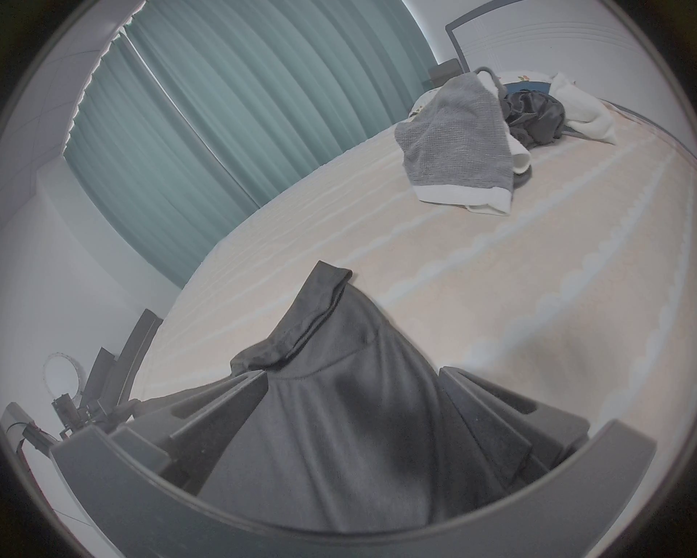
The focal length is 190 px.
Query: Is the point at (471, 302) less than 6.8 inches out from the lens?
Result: Yes.
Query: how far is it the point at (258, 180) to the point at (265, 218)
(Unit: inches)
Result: 33.7
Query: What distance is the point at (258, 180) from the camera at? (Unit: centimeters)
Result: 126.1
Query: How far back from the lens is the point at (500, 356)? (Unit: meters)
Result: 0.088
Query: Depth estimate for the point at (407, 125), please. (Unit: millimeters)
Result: 222
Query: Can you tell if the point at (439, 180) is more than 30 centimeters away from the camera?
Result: No.
